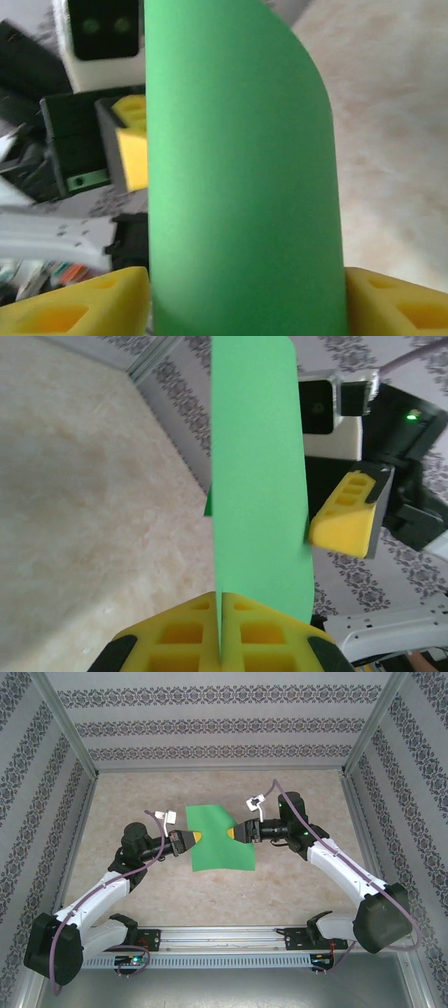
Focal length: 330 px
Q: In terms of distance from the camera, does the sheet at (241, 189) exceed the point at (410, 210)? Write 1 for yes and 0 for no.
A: 0
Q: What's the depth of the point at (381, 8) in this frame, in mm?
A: 474mm.
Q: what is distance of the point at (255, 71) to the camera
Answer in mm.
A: 78mm.
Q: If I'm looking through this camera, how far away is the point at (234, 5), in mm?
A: 79mm.
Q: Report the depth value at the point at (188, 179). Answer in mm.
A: 77mm.
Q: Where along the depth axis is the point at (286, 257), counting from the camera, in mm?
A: 75mm.
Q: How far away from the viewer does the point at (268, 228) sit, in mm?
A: 74mm.
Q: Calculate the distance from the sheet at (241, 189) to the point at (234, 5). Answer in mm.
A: 45mm.
